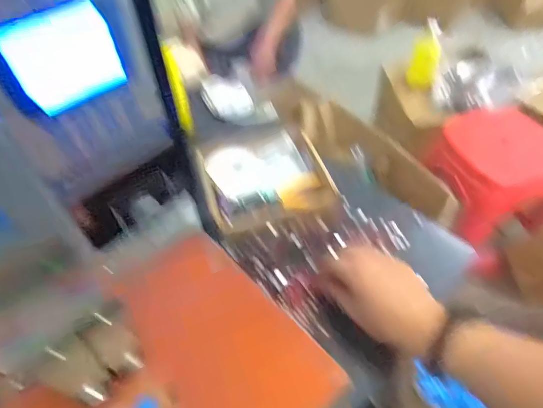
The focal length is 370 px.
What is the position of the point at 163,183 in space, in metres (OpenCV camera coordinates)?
(-0.108, -0.021, 0.375)

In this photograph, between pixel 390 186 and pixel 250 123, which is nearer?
pixel 250 123

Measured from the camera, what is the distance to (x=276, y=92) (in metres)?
1.224

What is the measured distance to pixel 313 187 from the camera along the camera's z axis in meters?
0.541

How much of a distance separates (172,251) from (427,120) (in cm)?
103.4

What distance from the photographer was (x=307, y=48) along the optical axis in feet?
7.637

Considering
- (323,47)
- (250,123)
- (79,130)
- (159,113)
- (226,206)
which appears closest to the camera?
(79,130)

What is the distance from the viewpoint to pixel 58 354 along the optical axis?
0.205 m

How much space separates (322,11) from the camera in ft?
7.883

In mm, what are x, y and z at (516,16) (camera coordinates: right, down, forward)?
(1366, -1046, 2092)

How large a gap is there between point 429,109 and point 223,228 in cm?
92.3

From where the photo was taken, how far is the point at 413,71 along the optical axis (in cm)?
123.3

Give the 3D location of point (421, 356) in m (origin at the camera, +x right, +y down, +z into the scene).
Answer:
(0.138, 0.141, 0.346)

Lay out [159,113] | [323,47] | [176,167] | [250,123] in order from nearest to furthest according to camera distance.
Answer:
1. [159,113]
2. [176,167]
3. [250,123]
4. [323,47]

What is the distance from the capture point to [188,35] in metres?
1.477

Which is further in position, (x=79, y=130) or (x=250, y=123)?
(x=250, y=123)

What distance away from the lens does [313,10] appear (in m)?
2.366

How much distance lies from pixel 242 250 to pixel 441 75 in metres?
1.038

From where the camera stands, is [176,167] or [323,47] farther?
[323,47]

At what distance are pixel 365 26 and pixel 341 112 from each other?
1.739m

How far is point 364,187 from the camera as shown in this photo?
1.115 metres

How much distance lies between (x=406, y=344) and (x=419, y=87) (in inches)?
41.24

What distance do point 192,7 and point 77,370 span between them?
58.41 inches
